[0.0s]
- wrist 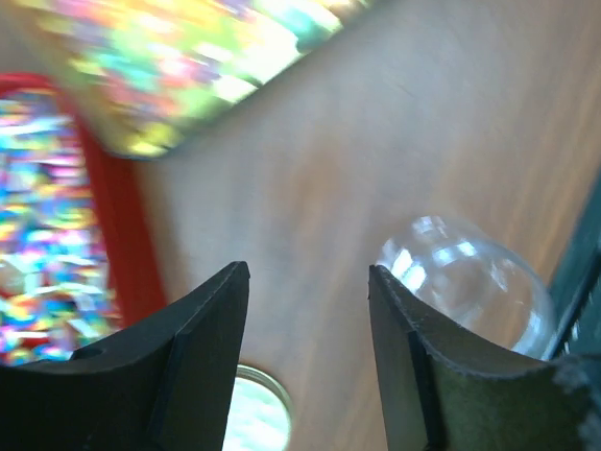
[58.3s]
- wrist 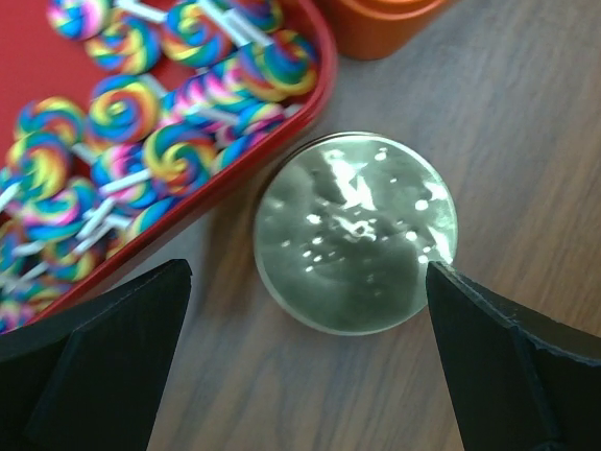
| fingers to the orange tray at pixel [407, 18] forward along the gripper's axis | 35 mm |
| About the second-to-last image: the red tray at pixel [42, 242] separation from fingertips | 184 mm |
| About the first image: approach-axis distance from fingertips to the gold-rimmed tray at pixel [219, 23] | 141 mm |
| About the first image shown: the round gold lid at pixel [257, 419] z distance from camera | 273 mm |
